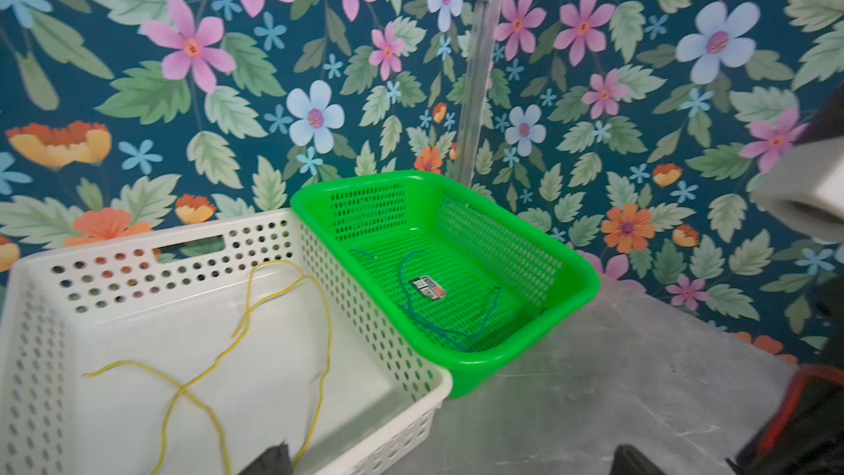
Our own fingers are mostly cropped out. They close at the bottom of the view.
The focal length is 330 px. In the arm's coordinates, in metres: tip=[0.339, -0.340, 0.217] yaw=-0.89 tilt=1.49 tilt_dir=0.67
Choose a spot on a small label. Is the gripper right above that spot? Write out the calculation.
Small label: pixel (428, 288)
Spot straight below the gripper: below the image
Error right in the image ≈ -0.020 m
Error up in the image ≈ 0.350 m
Image right, in the arm's axes = (cos(yaw), sin(yaw)) = (cos(-0.89), sin(-0.89)) = (0.629, -0.777)
Image up, in the arm's axes = (-sin(yaw), cos(yaw)) = (0.777, 0.629)
Move = error right · image right + error up · image up = -0.020 · (0.629, -0.777) + 0.350 · (0.777, 0.629) = (0.259, 0.236) m
Target = tip + move = (0.339, -0.340) + (0.259, 0.236) = (0.598, -0.104) m
Distance to move = √(0.259² + 0.236²) = 0.350 m
Lined up (within 0.02 m)? 0.350 ≥ 0.02, so no
